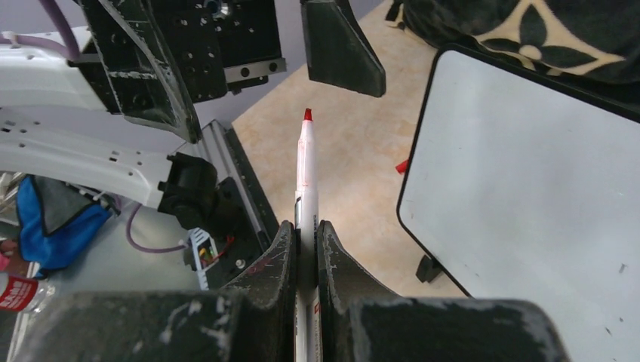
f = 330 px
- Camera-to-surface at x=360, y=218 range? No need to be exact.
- The surface at x=360, y=218 sits about 45 cm away.
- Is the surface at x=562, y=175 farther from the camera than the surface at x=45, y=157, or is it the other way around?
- It's the surface at x=45, y=157.
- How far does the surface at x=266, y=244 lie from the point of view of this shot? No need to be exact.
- Somewhere near 50 cm.
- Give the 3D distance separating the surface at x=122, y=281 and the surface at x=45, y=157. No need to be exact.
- Roughly 32 cm.
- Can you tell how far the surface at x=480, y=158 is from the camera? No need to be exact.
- Somewhere near 27 cm.
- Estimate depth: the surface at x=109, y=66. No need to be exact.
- Maybe 16 cm.
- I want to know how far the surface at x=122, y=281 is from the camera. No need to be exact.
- Somewhere near 61 cm.
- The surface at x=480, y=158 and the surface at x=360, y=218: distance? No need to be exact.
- About 21 cm.
